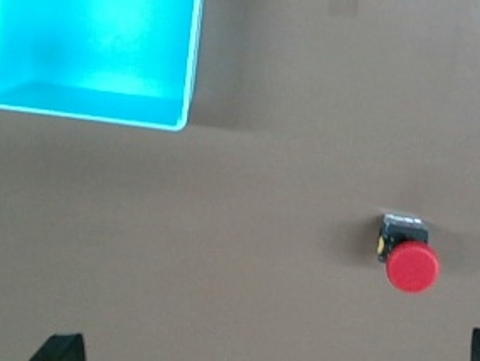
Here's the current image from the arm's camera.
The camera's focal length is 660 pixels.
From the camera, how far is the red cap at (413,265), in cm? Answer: Around 47.4 centimetres.
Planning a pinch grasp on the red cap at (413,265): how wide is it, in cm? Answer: Around 3.8 centimetres.
